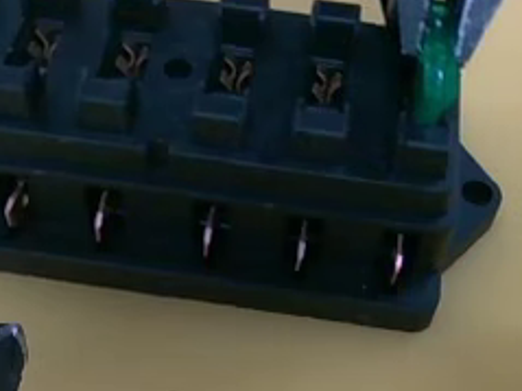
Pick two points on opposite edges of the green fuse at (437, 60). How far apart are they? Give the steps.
Actual size: about 1.7 cm
Edges: (437, 1), (437, 121)
Size in pixels = 121 - 1 = 120 px
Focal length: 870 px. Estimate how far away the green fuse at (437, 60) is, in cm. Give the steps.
Depth = focal length * actual size / size in pixels = 870 * 1.7 / 120 = 12.3 cm
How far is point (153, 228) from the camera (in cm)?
13.6
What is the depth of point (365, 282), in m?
0.134
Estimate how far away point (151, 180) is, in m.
0.130
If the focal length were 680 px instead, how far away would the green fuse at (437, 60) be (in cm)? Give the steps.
Depth = focal length * actual size / size in pixels = 680 * 1.7 / 120 = 9.6 cm
